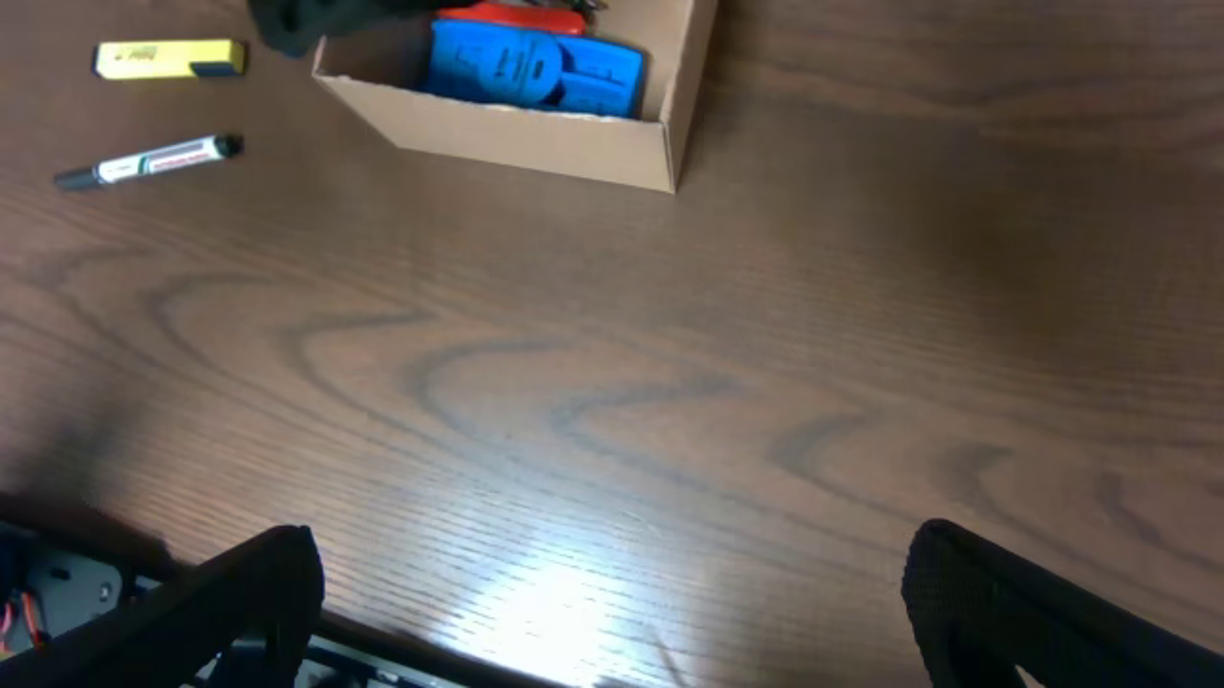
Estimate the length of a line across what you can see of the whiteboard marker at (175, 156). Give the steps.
Physical span: about 14.0 cm
Edges: (56, 182), (241, 142)
Apparent span = sqrt((241 - 56)^2 + (182 - 142)^2) = 189 px
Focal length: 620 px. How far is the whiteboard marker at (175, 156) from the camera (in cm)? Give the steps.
Distance from the camera = focal length * physical span / apparent span = 620 * 14.0 / 189 = 45.9 cm
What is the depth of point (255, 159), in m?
0.435
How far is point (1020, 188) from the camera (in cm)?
36.0
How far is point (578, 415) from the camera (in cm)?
38.3
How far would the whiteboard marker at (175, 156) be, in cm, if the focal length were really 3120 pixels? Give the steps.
Distance from the camera = focal length * physical span / apparent span = 3120 * 14.0 / 189 = 231.1 cm
